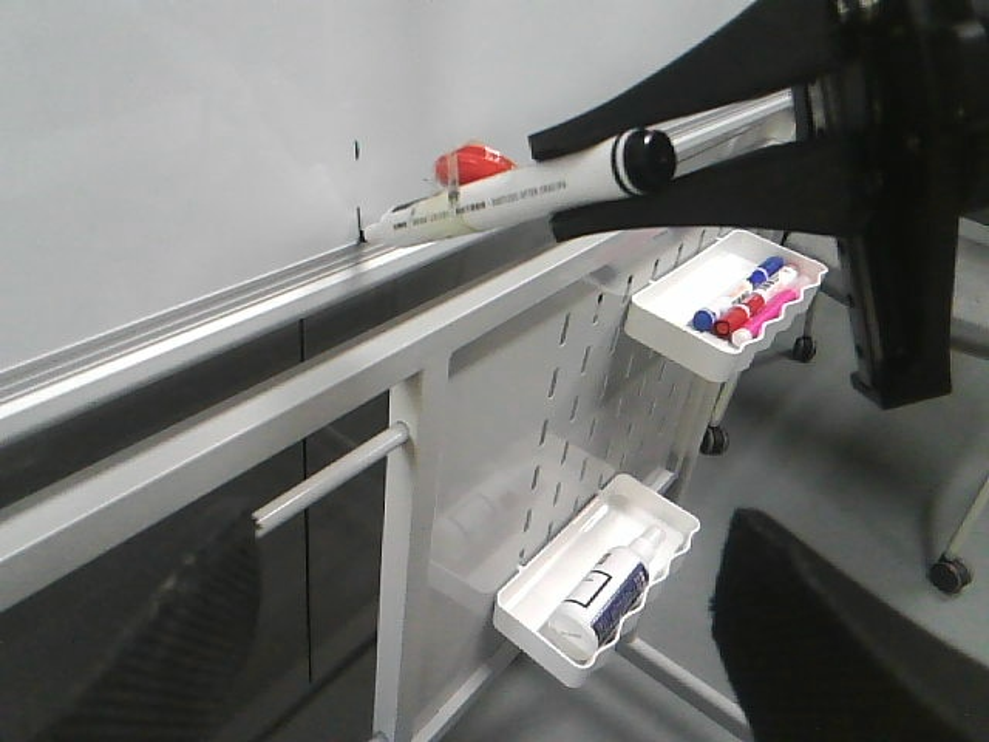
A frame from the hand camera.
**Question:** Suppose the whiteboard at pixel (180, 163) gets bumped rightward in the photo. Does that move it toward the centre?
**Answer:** yes

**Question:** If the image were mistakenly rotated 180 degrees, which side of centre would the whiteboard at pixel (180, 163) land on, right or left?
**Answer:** right

